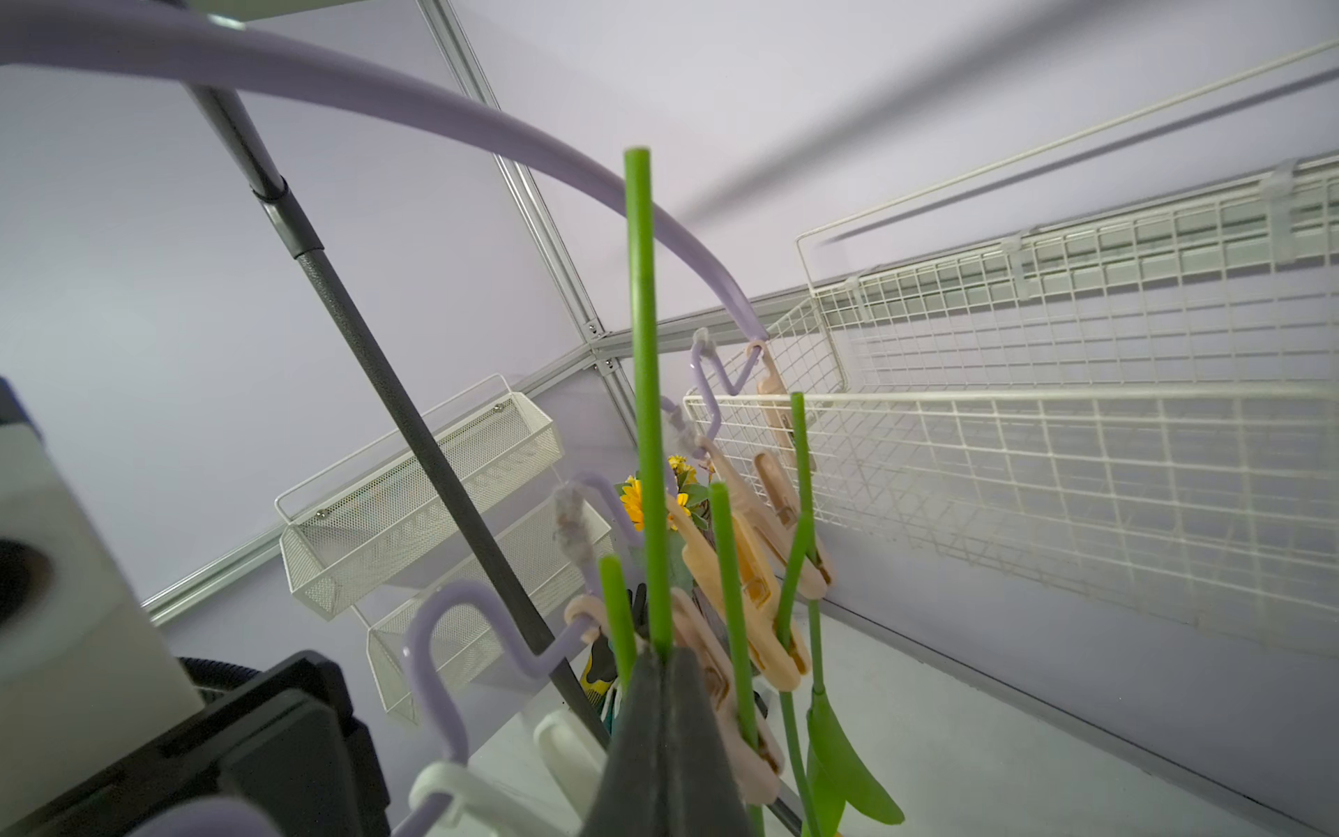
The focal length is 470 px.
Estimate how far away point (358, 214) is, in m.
0.64
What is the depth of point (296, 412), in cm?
61.2
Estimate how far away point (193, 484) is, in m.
0.56
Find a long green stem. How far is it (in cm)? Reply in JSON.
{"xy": [653, 533], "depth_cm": 8.0}
